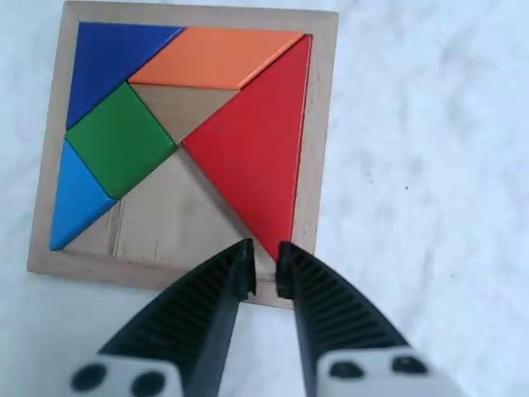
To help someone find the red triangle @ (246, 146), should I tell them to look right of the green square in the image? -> Yes
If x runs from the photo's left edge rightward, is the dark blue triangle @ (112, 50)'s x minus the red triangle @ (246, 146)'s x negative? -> Yes
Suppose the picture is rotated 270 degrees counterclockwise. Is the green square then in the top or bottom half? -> Top
